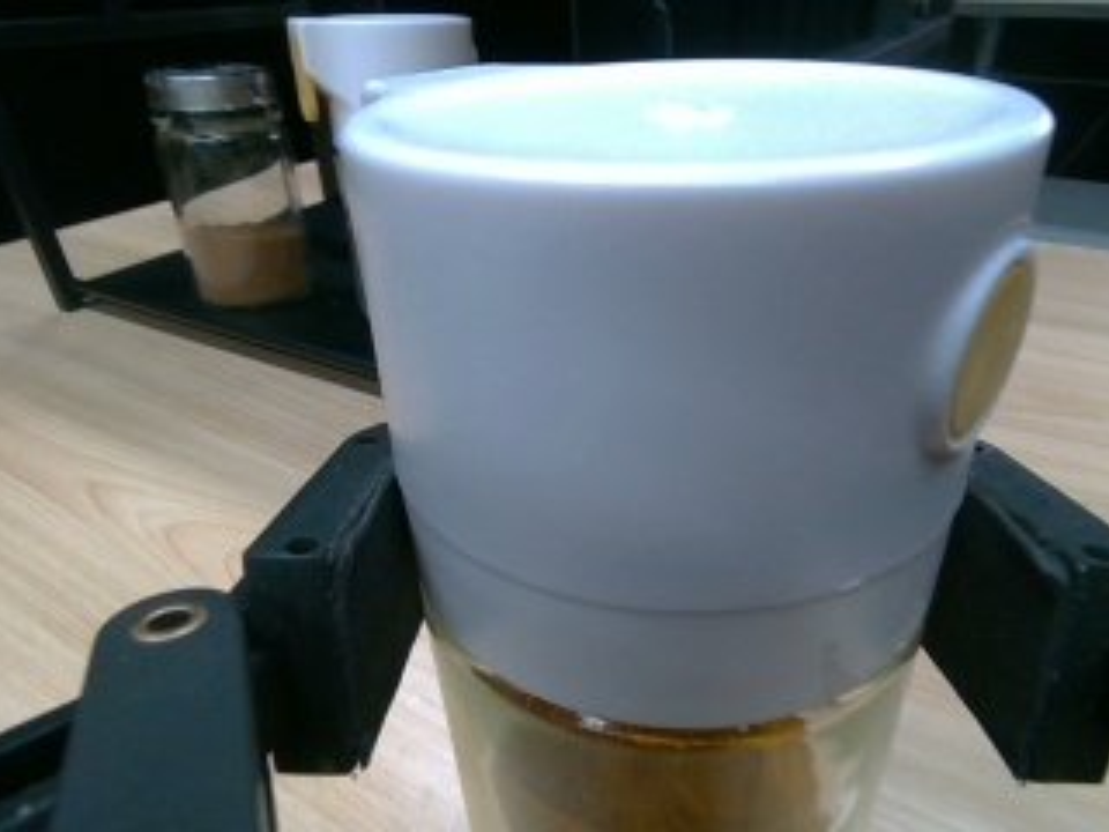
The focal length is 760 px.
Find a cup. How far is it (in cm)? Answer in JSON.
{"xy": [694, 251], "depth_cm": 4.4}
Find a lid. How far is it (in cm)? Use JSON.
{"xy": [220, 88], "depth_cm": 31.4}
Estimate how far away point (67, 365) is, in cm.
32.8
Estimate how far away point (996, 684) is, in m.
0.074
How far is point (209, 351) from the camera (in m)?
0.338
